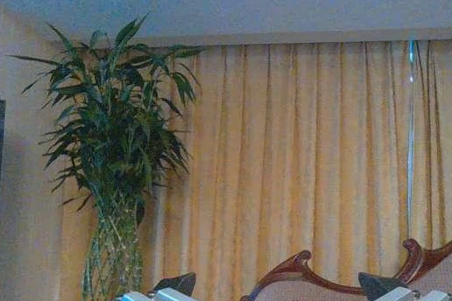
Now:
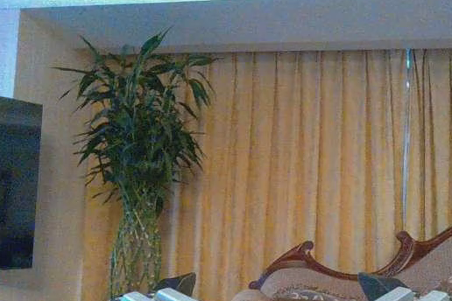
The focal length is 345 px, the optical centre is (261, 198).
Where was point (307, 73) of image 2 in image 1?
[302, 66]
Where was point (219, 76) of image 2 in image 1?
[206, 70]
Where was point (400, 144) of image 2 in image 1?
[404, 143]
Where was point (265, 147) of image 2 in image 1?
[258, 147]
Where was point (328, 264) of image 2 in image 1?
[327, 276]
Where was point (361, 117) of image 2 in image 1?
[361, 114]
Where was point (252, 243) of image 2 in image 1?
[244, 252]
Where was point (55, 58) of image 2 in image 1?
[25, 51]
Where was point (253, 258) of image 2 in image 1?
[245, 269]
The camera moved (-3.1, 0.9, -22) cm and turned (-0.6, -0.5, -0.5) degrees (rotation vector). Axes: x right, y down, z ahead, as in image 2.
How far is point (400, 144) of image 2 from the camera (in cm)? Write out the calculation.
In image 1: (404, 143)
Lens distortion: small
With the camera's turn undone = (404, 143) rotated by (0.6, 0.5, 0.5) degrees = (408, 140)
Disparity in x = 408 - 400 = 8 px, too small to triangulate
Depth by eye ≈ 255.1 cm
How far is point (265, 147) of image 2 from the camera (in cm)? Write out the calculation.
In image 1: (258, 147)
Lens distortion: small
With the camera's turn undone = (258, 147) rotated by (0.6, 0.5, 0.5) degrees = (261, 143)
Disparity in x = 261 - 265 = -4 px, too small to triangulate
Depth by eye ≈ 266.8 cm
